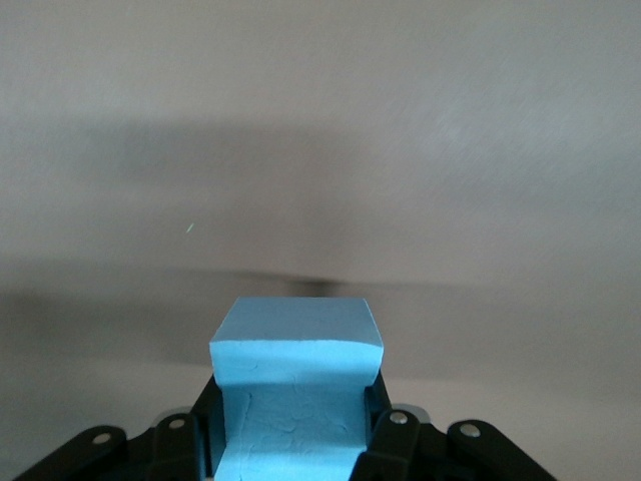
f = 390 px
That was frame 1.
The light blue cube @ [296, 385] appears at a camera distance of 13.3 cm.
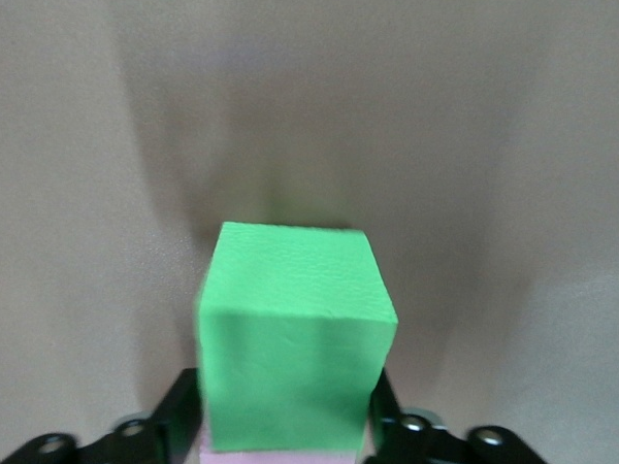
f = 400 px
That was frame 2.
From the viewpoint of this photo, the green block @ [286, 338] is 11.7 cm away.
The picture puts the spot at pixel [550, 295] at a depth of 20.4 cm.
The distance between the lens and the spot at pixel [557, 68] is 15.0 cm.
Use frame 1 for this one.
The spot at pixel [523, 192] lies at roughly 20.6 cm from the camera.
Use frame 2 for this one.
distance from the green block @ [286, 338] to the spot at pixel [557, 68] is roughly 14.1 cm
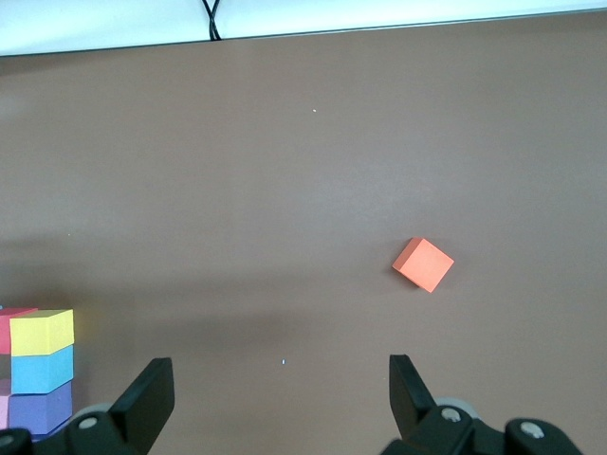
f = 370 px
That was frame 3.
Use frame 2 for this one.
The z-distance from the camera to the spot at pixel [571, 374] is 23.5 cm.
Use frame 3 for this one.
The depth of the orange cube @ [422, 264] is 55.5 cm.
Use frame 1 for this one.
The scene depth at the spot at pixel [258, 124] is 20.3 cm.
